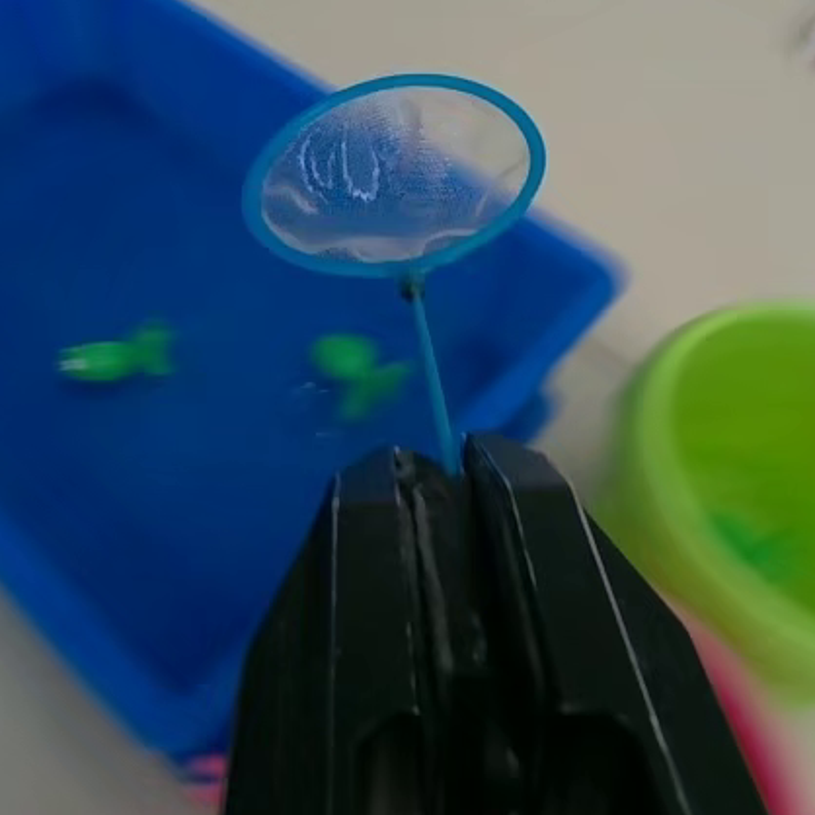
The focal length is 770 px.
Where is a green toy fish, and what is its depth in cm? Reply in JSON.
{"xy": [145, 353], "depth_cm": 29.3}
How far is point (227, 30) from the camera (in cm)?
31.9
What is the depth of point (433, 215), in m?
0.188
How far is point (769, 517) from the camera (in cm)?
25.7
